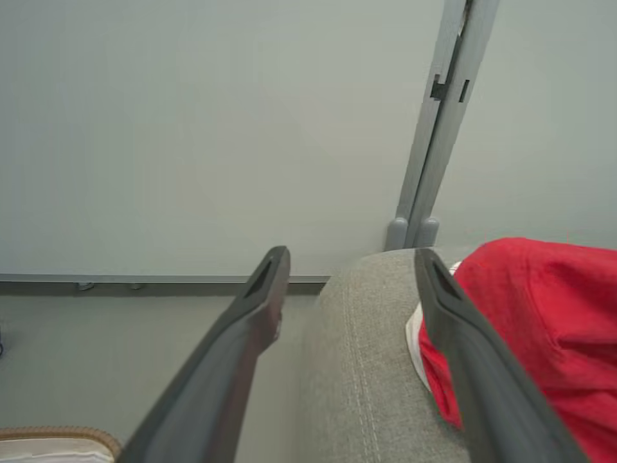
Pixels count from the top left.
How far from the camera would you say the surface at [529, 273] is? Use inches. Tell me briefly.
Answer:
From the lens, the surface at [529, 273] is about 6.0in away.
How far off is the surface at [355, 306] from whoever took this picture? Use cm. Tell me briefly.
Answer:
The surface at [355, 306] lies at roughly 29.5cm from the camera.
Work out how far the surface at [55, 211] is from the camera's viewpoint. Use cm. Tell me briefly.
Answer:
The surface at [55, 211] appears at a camera distance of 57.8cm.
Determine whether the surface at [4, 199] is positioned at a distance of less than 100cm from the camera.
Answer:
Yes.
